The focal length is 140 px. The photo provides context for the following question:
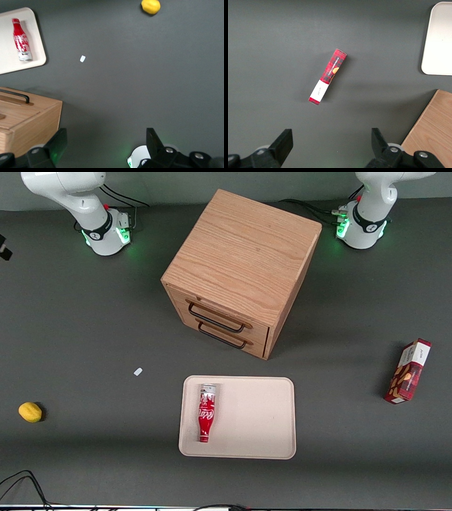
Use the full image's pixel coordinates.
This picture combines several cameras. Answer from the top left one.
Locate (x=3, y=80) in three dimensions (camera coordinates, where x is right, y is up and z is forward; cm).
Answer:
(-56.2, 1.8, 68.3)

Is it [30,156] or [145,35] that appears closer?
[30,156]

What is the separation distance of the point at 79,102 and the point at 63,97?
0.283ft

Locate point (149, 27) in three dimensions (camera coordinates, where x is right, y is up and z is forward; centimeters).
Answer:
(16.1, 25.8, 60.7)

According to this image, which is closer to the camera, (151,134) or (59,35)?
(151,134)

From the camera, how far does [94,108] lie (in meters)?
0.676

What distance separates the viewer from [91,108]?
2.221 feet

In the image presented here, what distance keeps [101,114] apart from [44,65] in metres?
0.374

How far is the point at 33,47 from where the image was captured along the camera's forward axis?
25.59 inches

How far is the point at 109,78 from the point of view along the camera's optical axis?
25.61 inches

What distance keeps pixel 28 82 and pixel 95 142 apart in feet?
1.502

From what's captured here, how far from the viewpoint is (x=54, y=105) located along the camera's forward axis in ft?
2.012

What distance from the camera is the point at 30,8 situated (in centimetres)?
62.8

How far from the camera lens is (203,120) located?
655 mm

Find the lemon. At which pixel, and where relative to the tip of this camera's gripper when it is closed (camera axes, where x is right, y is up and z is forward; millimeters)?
(151, 6), offset (165, 377, 398)

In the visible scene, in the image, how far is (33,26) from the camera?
63.8cm

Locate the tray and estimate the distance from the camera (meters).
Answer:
(14, 63), 0.667 meters

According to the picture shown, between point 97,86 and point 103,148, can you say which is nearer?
point 97,86

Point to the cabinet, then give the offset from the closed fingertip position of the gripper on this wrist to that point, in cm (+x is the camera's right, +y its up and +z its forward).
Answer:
(24, 119), offset (-28.4, -6.2, 28.6)

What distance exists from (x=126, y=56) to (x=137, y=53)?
2.02 inches

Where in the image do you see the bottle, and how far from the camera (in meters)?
(21,39), 0.608 meters
